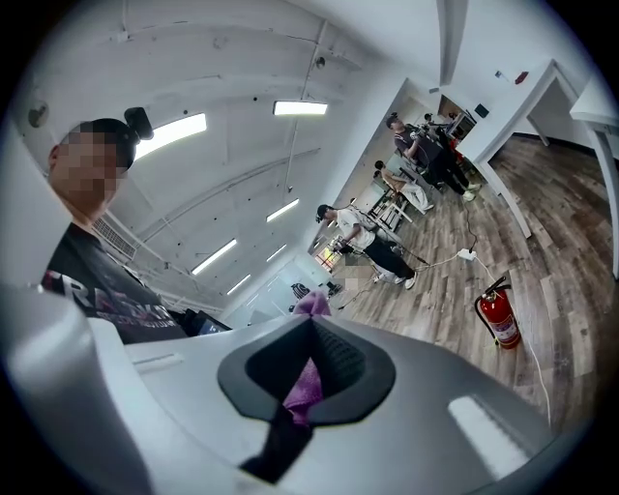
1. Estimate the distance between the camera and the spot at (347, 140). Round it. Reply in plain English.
Depth: 3.3 meters.
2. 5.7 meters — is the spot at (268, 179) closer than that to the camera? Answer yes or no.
yes
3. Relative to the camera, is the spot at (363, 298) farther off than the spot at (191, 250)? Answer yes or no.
no
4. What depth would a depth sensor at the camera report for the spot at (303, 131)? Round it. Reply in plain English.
The depth is 2.9 meters.
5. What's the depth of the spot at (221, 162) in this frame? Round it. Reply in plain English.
About 2.1 meters from the camera.
